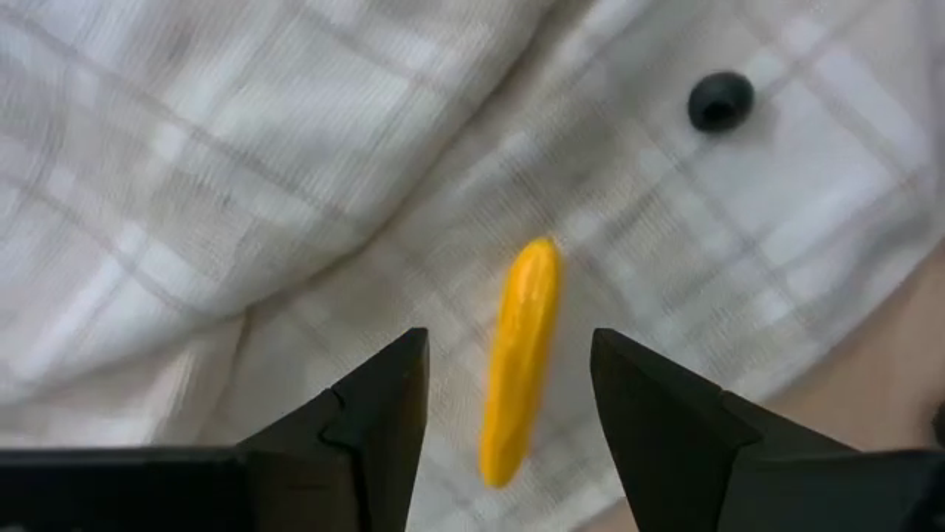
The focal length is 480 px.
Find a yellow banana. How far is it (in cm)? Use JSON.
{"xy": [533, 285], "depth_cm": 12.2}
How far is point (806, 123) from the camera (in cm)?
12.2
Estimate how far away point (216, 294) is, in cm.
11.7
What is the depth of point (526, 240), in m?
0.13
